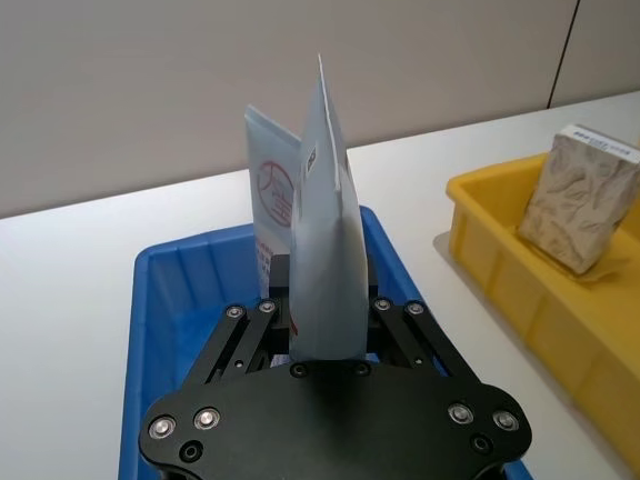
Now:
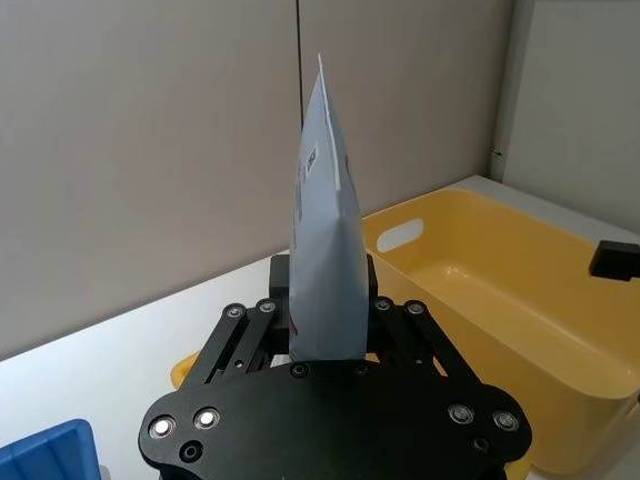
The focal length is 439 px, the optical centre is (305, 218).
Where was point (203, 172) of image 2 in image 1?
[470, 0]
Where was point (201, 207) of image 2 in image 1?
[456, 43]
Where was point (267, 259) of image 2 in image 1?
[501, 121]
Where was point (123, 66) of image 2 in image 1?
out of view
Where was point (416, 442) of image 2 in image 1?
on the gripper
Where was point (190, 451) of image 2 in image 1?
on the gripper
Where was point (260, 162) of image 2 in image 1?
out of view
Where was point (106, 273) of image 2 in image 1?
[352, 101]
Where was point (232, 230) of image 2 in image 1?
[477, 79]
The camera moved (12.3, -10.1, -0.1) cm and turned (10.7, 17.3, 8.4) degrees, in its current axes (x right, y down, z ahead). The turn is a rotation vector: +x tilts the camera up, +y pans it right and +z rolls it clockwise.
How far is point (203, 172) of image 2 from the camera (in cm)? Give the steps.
Match in image 1: (470, 0)
Lens distortion: small
Without the rotation = (470, 0) rotated by (-10.7, -17.3, -8.4) degrees = (301, 93)
Shift in x = 301 - 203 = 98 px
Pixels from centre = 301 - 305 = -4 px
Depth = (focal length * move right - pixels from centre * move ahead) / shift = (439 * 12.3 - (-4) * (-0.1)) / 98 = (5399.7 - 0.4) / 98 = 5399.3 / 98 = 55.1 cm
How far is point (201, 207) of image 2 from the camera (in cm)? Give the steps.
Match in image 1: (456, 43)
Lens distortion: small
Without the rotation = (456, 43) rotated by (-10.7, -17.3, -8.4) degrees = (295, 130)
Shift in x = 295 - 201 = 94 px
Pixels from centre = 295 - 305 = -10 px
Depth = (focal length * move right - pixels from centre * move ahead) / shift = (439 * 12.3 - (-10) * (-0.1)) / 94 = (5399.7 - 1) / 94 = 5398.7 / 94 = 57.4 cm
